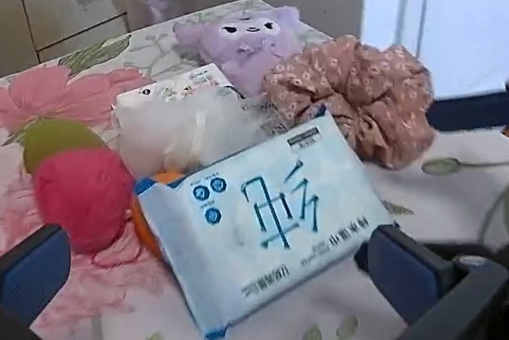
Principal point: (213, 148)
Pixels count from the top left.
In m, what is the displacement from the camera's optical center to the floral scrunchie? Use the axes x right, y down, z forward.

0.089, -0.009, 0.336

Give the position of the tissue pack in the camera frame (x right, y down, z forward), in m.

0.024, 0.058, 0.251

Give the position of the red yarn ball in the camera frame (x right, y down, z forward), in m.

-0.069, 0.047, 0.274

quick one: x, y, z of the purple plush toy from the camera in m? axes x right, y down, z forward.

0.023, -0.054, 0.400

